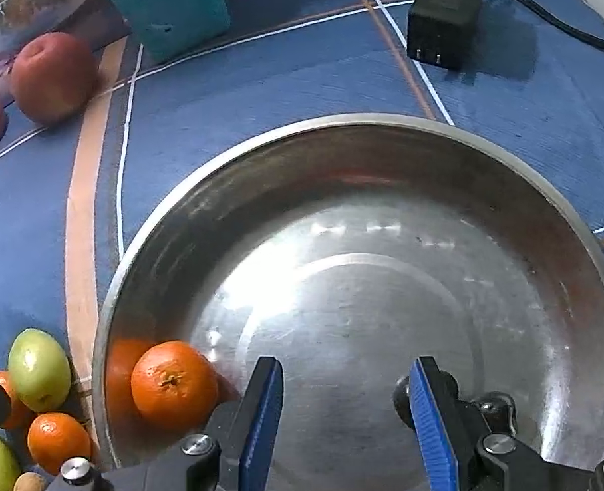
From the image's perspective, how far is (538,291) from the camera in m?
0.16

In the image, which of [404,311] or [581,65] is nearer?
[404,311]

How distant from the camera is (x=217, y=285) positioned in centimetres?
20.3

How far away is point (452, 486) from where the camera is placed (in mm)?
64

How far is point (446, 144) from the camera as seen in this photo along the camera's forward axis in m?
0.18

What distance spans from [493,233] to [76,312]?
0.762 feet

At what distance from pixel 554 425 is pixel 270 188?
0.17 metres

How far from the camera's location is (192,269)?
200 mm

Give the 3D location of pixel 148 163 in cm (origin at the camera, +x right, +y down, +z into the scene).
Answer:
(-9.8, -5.2, 24.4)

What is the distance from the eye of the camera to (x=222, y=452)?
0.07 meters

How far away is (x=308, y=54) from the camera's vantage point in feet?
0.85

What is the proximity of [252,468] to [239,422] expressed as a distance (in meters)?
0.01

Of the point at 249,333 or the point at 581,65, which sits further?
the point at 581,65

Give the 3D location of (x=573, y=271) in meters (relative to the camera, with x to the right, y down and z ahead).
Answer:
(0.117, 0.010, 0.148)

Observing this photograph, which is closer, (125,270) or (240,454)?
(240,454)

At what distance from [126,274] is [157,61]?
200 mm

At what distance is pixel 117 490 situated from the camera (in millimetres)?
64
